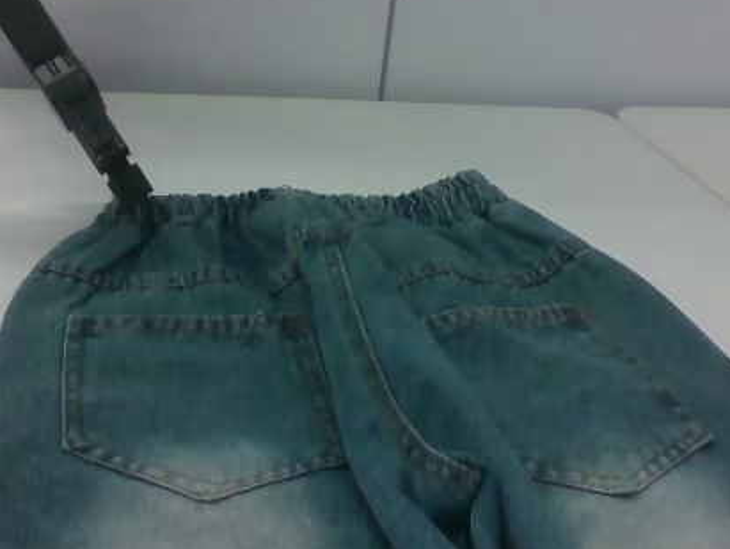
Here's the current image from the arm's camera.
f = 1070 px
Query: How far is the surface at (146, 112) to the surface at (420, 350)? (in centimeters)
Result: About 38.0 centimeters.
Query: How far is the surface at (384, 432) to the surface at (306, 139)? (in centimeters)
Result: About 37.3 centimeters.
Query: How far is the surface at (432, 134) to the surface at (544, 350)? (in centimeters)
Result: About 31.2 centimeters.
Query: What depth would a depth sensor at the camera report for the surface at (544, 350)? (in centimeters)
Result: About 51.2 centimeters.
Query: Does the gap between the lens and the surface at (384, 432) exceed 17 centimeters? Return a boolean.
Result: True
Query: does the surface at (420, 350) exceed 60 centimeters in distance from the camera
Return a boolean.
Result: False
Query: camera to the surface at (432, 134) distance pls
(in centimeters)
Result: About 78.9 centimeters.
